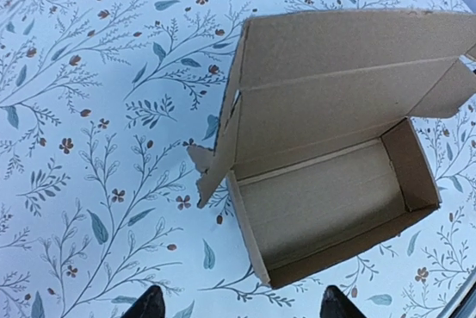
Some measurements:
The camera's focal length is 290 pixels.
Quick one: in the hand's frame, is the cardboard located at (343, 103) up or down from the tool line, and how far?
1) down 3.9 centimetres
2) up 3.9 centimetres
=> 2
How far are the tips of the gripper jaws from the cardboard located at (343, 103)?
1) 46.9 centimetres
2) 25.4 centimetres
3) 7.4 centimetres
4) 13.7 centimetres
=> 4
